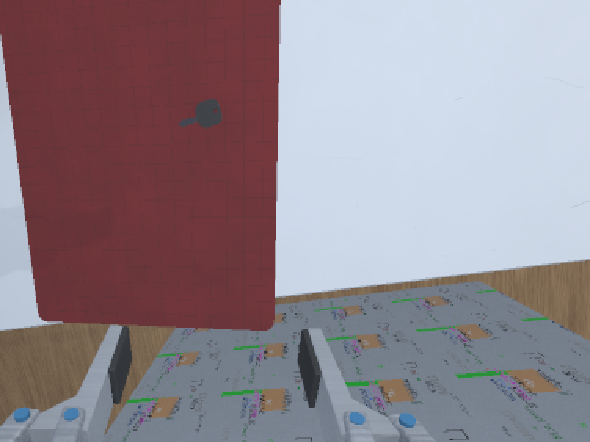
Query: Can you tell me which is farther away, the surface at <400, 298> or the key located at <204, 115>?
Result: surface at <400, 298>
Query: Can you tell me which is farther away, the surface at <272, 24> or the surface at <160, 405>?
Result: surface at <160, 405>
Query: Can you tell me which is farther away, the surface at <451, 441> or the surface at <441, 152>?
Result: surface at <451, 441>
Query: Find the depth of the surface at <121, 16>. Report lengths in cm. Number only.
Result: 41.2
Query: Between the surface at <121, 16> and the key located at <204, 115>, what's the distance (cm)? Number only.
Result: 12.9
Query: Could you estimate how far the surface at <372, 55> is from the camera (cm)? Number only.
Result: 43.0
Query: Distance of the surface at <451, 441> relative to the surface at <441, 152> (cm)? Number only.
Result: 45.6
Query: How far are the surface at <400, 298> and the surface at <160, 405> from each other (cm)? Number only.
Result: 81.0
